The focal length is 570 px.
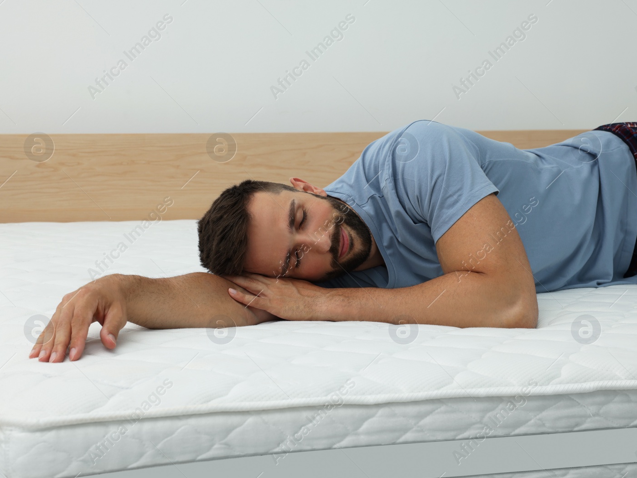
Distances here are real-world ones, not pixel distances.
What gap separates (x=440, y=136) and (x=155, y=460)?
0.68 m

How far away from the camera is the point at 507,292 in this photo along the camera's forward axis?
0.86 m

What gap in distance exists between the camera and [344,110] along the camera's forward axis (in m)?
2.08

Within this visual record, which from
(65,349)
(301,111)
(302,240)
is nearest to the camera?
(65,349)

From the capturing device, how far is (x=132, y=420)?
0.57 meters

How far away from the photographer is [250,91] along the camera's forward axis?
1958 millimetres

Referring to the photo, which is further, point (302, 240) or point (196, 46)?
point (196, 46)

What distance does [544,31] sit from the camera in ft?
7.29

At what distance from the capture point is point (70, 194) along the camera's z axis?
182 centimetres

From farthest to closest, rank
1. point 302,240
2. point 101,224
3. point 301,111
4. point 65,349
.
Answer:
point 301,111, point 101,224, point 302,240, point 65,349

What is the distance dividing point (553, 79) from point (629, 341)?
1.75 m

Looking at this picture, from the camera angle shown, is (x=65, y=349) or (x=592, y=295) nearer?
(x=65, y=349)

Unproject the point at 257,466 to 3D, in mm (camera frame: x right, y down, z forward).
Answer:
(-65, 244, 612)

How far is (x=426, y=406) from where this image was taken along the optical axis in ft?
2.11

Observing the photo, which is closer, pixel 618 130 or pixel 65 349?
pixel 65 349

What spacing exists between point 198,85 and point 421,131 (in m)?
1.12

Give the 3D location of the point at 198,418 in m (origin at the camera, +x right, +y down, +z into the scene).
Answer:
(-0.12, 0.19, 0.59)

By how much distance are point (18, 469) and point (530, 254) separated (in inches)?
34.7

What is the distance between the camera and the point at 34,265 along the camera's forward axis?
119cm

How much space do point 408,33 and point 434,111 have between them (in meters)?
0.30

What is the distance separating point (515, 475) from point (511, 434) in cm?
6

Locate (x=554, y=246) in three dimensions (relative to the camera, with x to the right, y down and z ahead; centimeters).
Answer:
(45, 1, 110)

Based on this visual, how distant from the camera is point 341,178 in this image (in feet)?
3.84
